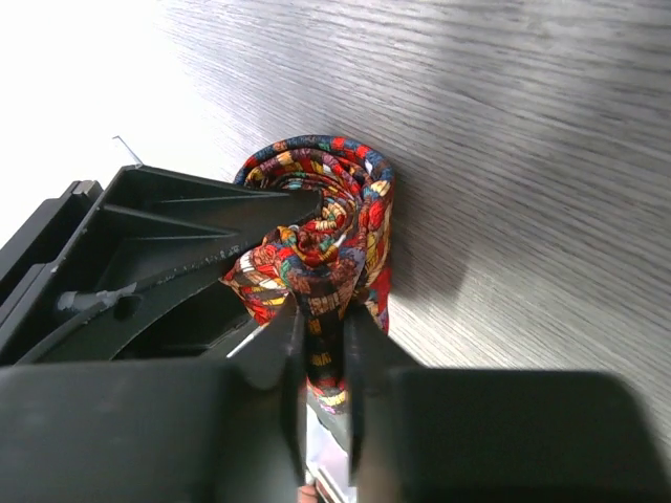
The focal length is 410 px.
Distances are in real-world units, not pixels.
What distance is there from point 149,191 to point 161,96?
8.21 inches

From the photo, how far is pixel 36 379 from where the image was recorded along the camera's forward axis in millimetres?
33

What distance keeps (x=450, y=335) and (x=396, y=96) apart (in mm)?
93

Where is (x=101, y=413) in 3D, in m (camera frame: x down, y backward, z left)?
(0.013, -0.031, 0.018)

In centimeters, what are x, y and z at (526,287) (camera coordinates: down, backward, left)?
(1.0, -11.5, -5.3)

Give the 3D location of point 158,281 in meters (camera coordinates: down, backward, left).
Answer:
(0.010, -0.131, 0.057)

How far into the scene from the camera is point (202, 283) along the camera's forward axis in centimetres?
14.2

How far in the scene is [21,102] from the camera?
0.66 meters

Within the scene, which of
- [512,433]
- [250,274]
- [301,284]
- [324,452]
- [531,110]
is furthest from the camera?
[324,452]

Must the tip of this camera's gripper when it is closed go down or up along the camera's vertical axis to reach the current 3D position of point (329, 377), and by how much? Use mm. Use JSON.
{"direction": "down", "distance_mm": 20}

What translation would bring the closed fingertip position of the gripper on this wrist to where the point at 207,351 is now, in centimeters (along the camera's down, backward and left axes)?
(2.1, -1.1, 4.8)

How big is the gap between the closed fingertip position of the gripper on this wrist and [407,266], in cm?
3.5

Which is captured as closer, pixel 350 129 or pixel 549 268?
pixel 549 268

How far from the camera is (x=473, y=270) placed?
130mm

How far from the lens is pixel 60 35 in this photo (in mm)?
639

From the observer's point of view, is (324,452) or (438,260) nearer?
(438,260)

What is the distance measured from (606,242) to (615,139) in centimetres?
2.3

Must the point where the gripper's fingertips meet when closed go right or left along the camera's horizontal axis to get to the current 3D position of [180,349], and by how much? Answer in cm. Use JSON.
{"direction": "left", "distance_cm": 5.8}

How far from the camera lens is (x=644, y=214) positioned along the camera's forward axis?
0.08 meters

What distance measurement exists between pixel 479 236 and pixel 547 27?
0.06m

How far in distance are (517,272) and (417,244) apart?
0.131 ft

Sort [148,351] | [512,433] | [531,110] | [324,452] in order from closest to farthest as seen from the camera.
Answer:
[512,433] < [531,110] < [148,351] < [324,452]

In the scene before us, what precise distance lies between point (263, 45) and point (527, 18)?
11.4 centimetres

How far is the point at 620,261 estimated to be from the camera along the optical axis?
0.09 metres

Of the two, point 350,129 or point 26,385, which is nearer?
point 26,385

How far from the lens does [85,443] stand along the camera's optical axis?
30mm

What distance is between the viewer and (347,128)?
0.481 feet
